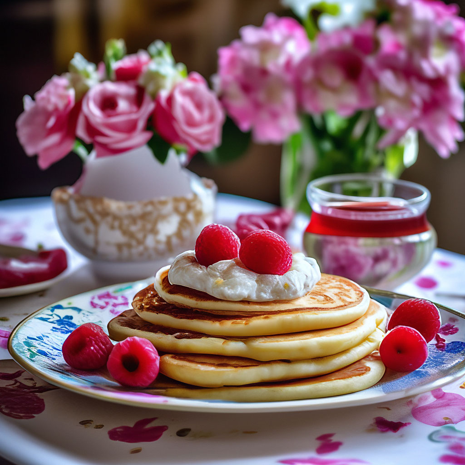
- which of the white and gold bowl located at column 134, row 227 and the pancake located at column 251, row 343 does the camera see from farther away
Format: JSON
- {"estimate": "white and gold bowl"}
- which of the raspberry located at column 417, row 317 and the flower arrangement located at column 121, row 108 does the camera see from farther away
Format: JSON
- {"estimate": "flower arrangement"}
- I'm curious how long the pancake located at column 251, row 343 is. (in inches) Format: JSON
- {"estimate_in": 5}
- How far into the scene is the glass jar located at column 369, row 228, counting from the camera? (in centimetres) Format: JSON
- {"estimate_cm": 53}
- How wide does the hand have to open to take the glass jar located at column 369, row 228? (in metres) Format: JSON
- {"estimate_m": 0.08}
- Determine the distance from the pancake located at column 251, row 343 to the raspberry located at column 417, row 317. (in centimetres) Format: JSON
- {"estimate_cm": 9}
